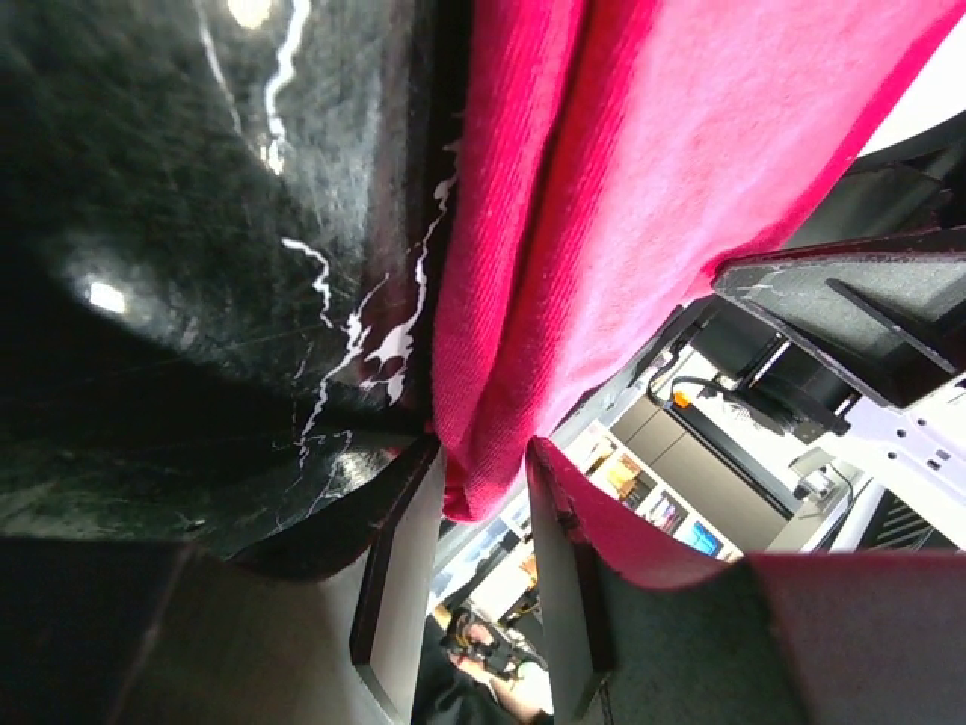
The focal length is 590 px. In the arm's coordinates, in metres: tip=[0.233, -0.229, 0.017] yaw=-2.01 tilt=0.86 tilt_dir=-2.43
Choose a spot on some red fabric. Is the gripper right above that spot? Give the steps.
Red fabric: pixel (649, 142)
Going straight down, the gripper lands at: (477, 444)
Error right in the picture: about 0.037 m
Error up in the picture: about 0.077 m
Picture right, in the arm's axes = (cos(yaw), sin(yaw)) = (cos(-2.01), sin(-2.01)) = (-0.425, -0.905)
Picture up, in the arm's axes = (-sin(yaw), cos(yaw)) = (0.905, -0.425)
Move = error right * picture right + error up * picture up = 0.037 * (-0.425, -0.905) + 0.077 * (0.905, -0.425) = (0.054, -0.066) m
New position = tip + move = (0.233, -0.229) + (0.054, -0.066) = (0.287, -0.295) m
Distance to move = sqrt(0.054^2 + (-0.066)^2) = 0.085 m
Lined up (within 0.02 m)? 0.085 >= 0.02, so no
